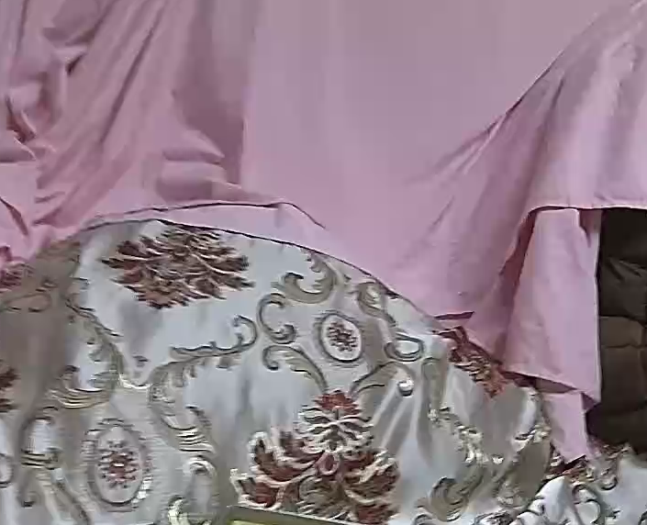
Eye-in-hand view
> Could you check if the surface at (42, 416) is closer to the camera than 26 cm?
No
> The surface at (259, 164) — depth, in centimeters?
104.6 cm
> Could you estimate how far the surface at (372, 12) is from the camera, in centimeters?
111.9 cm
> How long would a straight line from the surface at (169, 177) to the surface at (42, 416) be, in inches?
22.9 in
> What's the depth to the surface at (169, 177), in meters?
1.066 m
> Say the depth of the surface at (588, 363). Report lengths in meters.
0.843 m
